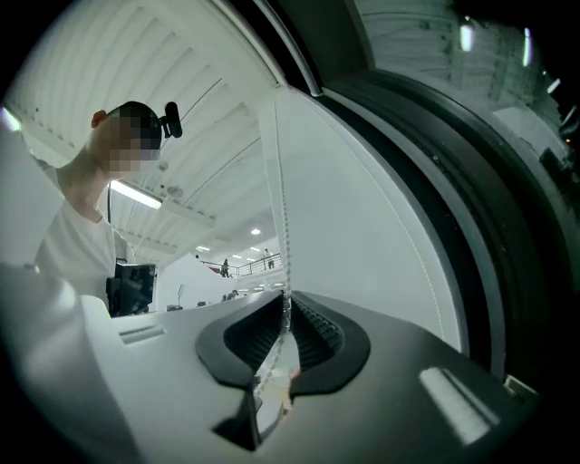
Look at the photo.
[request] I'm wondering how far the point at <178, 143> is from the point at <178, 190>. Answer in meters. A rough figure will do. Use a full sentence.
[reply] distance from the point at <178, 190> to the point at <178, 143> is roughly 0.5 metres
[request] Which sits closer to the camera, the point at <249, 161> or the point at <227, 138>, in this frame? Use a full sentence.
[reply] Of the point at <249, 161> and the point at <227, 138>, the camera is closer to the point at <227, 138>.
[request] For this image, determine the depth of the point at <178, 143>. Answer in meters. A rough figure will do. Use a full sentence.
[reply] In camera coordinates, the point at <178, 143> has a depth of 1.0 metres.
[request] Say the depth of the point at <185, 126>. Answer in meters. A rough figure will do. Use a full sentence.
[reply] The distance from the camera to the point at <185, 126> is 0.9 metres.
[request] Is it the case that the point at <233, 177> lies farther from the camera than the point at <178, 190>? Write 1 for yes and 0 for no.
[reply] 1
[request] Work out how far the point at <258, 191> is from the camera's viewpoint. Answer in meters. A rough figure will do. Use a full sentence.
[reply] The point at <258, 191> is at a depth of 2.0 metres.
